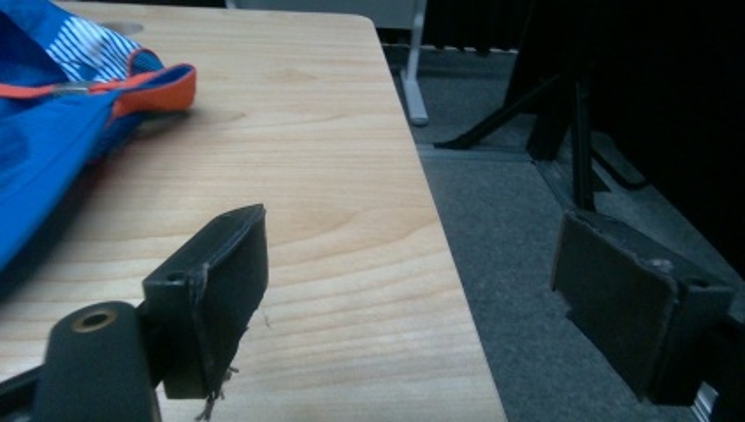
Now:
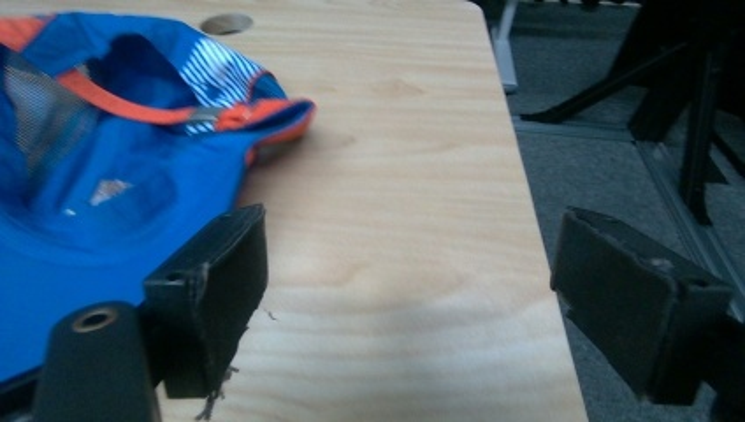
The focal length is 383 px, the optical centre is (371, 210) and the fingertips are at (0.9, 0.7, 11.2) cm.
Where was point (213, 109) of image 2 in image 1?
[84, 82]
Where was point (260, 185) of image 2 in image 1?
[141, 154]
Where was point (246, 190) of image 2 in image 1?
[124, 158]
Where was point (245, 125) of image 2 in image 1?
[116, 90]
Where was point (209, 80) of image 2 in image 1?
[82, 57]
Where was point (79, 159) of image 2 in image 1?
out of view
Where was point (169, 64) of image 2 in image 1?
[34, 42]
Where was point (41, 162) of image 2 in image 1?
out of view
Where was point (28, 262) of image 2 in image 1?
out of view
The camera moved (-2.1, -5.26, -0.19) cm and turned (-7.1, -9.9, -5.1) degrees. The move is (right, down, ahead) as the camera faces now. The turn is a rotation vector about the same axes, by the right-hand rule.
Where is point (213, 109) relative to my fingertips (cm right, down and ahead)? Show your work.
Same point in image 1: (84, 82)
Lens distortion: small
Corrected for the turn = (84, 82) rotated by (7.1, 9.9, 5.1) degrees = (178, 22)
Parallax in y = 22 - 109 = -87 px
Pixels from centre = 22 - 210 = -188 px
Depth = (focal length * move down - pixels from centre * move ahead) / parallax = (383 * (-5.26) - (-188) * (-0.19)) / (-87) = (-2014.58 - 35.72) / (-87) = -2050.3 / (-87) = 23.6 cm
Right of the camera = (x - centre x) * depth / focal length = (213 - 371) * 23.6 / 383 = -9.7 cm
Down from the camera = (y - centre y) * depth / focal length = (109 - 210) * 23.6 / 383 = -6.2 cm
Offset = (right, down, depth) - fingertips = (-9.7, -6.2, 23.6) - (0.9, 0.7, 11.2) = (-10.6, -6.9, 12.4) cm
Between the fingers? no
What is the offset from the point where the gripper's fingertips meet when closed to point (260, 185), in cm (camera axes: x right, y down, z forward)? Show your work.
Same point in image 1: (141, 154)
Lens distortion: small
Corrected for the turn = (141, 154) rotated by (7.1, 9.9, 5.1) degrees = (226, 94)
Parallax in y = 94 - 185 = -91 px
Pixels from centre = 94 - 210 = -116 px
Depth = (focal length * move down - pixels from centre * move ahead) / parallax = (383 * (-5.26) - (-116) * (-0.19)) / (-91) = (-2014.58 - 22.04) / (-91) = -2036.62 / (-91) = 22.4 cm
Right of the camera = (x - centre x) * depth / focal length = (260 - 371) * 22.4 / 383 = -6.5 cm
Down from the camera = (y - centre y) * depth / focal length = (185 - 210) * 22.4 / 383 = -1.5 cm
Offset = (right, down, depth) - fingertips = (-6.5, -1.5, 22.4) - (0.9, 0.7, 11.2) = (-7.4, -2.2, 11.2) cm
Between the fingers? no
